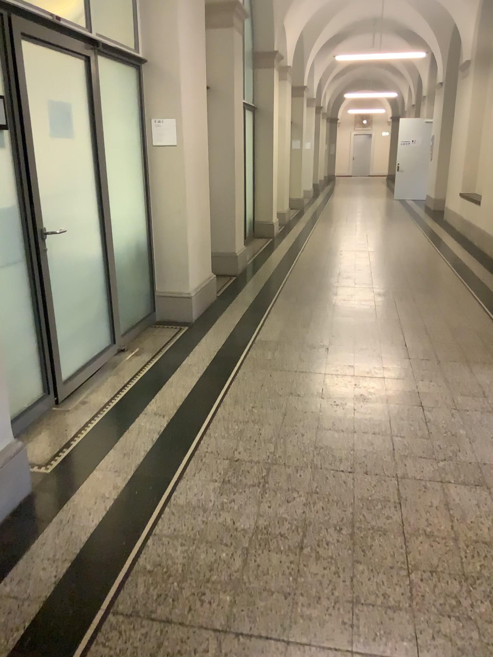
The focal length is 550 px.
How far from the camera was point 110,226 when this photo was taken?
4.06 m

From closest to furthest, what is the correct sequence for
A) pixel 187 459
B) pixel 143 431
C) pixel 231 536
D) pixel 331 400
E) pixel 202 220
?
pixel 231 536 < pixel 187 459 < pixel 143 431 < pixel 331 400 < pixel 202 220

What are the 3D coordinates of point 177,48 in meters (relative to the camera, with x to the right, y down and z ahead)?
(-0.54, -2.16, 4.34)

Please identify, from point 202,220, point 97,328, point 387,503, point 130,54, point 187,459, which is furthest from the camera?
point 202,220

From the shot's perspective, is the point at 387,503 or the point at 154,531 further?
the point at 387,503

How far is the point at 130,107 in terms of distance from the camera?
453 cm

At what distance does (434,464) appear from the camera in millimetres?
2691

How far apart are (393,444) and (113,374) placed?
198cm

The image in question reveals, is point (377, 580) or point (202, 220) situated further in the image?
point (202, 220)

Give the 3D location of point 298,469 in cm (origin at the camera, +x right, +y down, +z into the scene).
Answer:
(26, 72, 267)

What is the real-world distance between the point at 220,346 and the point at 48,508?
2.16 meters

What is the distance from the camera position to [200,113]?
4.61 metres

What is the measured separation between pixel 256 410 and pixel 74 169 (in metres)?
1.90

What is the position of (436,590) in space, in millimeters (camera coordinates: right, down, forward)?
(675, 950, 1932)

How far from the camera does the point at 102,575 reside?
6.58 ft

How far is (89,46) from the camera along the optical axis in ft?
11.6

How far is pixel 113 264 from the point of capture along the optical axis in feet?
13.5

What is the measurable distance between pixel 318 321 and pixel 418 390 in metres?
1.53

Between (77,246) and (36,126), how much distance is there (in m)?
0.81

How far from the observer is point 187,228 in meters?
4.76

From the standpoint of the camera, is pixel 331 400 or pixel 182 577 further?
pixel 331 400

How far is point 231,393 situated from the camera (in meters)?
3.54

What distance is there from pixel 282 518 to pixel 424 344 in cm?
253
